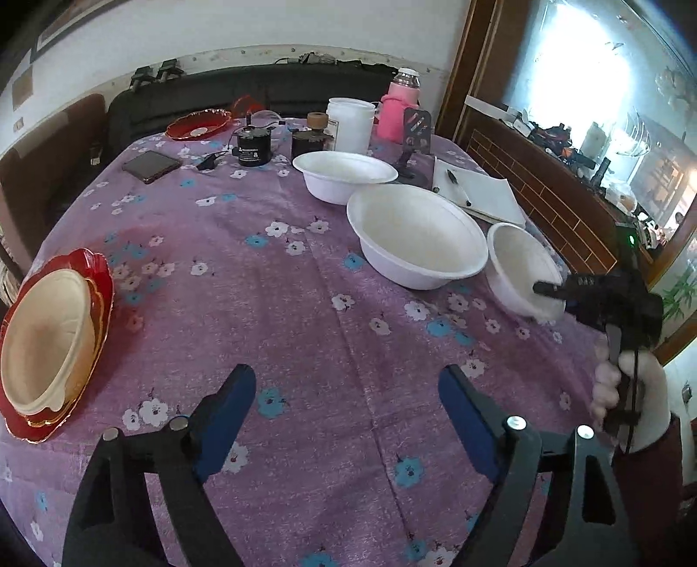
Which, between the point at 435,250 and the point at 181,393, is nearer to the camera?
the point at 181,393

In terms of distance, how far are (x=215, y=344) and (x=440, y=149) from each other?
648mm

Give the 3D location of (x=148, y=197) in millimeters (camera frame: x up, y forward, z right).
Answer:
(148, 309, -307)

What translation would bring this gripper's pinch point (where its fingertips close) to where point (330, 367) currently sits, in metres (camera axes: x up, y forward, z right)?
(-0.023, 0.075, -0.013)

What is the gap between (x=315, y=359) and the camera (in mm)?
207

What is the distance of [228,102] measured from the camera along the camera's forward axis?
3.406ft

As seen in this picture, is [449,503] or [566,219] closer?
[449,503]

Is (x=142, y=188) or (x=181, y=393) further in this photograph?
(x=142, y=188)

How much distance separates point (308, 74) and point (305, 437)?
5.217 feet

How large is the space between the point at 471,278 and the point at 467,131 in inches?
53.58

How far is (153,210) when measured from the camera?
0.291 metres

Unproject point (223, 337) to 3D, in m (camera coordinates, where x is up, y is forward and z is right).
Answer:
(-0.037, 0.204, -0.103)

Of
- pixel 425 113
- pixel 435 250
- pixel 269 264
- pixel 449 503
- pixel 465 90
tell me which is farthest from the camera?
pixel 465 90

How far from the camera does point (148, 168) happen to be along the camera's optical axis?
354mm

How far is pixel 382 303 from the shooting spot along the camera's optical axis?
25.2 cm

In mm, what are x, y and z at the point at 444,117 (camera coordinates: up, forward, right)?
(1117, 1353, 615)

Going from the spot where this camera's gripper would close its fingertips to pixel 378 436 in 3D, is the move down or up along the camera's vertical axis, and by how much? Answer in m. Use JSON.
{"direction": "down", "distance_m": 0.069}

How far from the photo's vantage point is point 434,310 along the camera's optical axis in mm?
254

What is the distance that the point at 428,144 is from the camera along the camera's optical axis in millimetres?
400

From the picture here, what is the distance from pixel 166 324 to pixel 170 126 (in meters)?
0.558

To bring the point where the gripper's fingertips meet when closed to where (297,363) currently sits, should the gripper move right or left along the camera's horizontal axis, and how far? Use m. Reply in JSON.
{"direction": "left", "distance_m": 0.039}

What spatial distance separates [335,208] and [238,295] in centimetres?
17.4

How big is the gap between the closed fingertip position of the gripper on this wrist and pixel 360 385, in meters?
0.078

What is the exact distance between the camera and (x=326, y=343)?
21.7cm

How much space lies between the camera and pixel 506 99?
102.7 centimetres

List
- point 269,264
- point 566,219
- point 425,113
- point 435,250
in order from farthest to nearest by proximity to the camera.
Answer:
point 566,219
point 425,113
point 435,250
point 269,264

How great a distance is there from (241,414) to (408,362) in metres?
0.154
